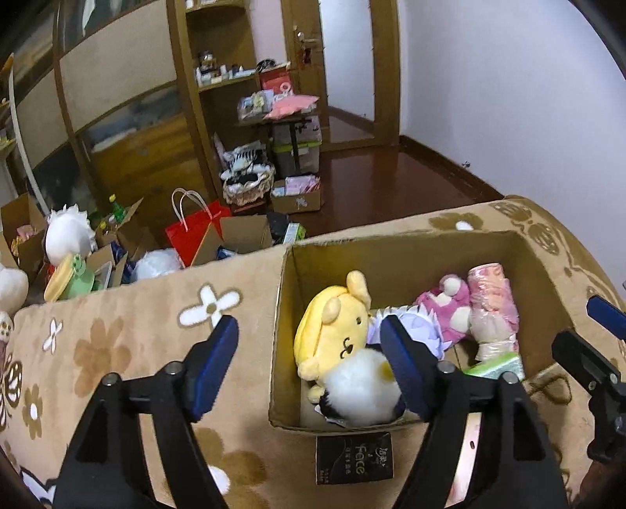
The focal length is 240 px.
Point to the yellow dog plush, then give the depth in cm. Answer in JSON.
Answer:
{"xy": [337, 325], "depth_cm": 18.4}

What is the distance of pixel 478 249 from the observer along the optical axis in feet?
0.652

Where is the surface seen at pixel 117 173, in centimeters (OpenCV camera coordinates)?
(-105.0, -44.9, 94.8)

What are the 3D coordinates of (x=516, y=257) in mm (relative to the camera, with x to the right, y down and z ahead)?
(219, 1, 187)

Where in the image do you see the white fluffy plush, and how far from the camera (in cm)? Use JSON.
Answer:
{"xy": [359, 392], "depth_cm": 13.8}

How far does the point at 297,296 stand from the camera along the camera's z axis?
0.221 metres

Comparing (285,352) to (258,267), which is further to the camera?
(258,267)

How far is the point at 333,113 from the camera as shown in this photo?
5.469ft

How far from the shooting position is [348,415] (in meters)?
0.134

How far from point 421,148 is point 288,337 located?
2.018 meters

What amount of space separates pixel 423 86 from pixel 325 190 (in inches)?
47.06

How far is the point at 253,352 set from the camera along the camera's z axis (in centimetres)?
24.9

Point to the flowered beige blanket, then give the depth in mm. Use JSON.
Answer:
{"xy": [128, 333], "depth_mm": 264}

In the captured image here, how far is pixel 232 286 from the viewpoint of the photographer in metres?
0.318

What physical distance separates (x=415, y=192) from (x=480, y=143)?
1.898 ft

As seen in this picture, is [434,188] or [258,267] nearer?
[258,267]

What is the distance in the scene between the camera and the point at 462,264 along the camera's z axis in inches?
8.30

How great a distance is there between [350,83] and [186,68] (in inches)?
50.60

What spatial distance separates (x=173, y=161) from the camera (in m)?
1.032
